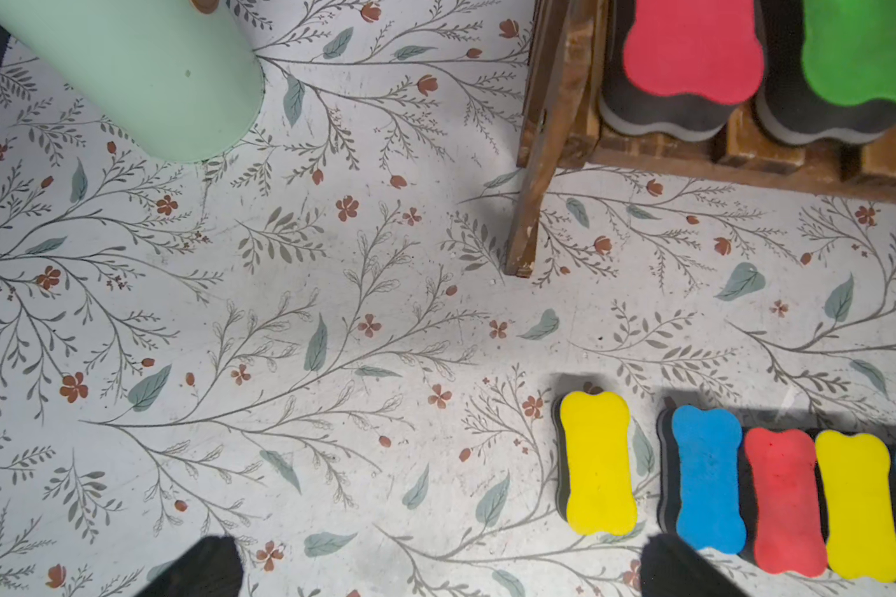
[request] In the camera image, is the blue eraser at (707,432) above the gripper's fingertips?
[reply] Yes.
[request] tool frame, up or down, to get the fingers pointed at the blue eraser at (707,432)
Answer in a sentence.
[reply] Go down.
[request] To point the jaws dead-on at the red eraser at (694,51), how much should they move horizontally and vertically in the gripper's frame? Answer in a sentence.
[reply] It's 70mm to the right and 95mm up in the gripper's frame.
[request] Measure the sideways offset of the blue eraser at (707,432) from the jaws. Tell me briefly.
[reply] About 152mm to the right, I think.
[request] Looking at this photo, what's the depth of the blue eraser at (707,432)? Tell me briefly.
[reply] About 238mm from the camera.
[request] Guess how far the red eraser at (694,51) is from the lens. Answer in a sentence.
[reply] It's roughly 115mm from the lens.
